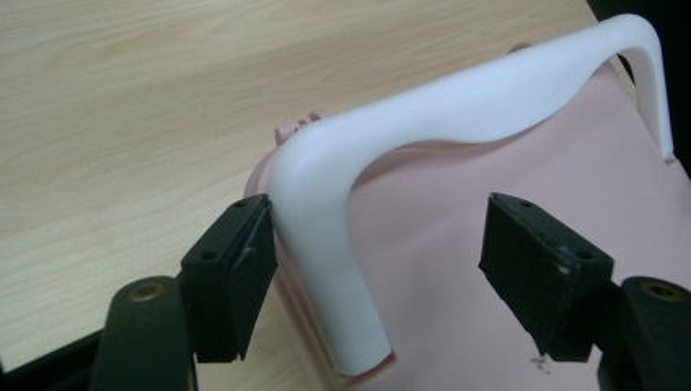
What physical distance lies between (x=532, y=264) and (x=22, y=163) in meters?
0.290

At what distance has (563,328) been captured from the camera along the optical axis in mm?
71

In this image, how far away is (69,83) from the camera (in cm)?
24.4

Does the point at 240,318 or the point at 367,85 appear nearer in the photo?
the point at 240,318

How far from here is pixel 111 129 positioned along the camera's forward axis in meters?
0.245

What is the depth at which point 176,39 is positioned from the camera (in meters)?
0.275

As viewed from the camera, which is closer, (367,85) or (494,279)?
(494,279)

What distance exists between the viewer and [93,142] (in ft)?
0.787

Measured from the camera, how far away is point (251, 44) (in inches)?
11.57

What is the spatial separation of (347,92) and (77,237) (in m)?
0.227

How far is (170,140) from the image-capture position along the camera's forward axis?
256mm

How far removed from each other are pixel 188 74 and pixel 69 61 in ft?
0.254

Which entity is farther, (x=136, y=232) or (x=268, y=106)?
(x=268, y=106)

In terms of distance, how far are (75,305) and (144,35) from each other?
198mm

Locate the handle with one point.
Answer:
(326, 245)

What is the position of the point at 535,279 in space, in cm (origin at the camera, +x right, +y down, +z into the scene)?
(4.2, 1.8, 7.8)

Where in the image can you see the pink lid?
(440, 269)

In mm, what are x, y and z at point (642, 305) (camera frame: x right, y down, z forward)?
(51, 19, 60)

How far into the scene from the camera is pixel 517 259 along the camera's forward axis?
3.31 inches
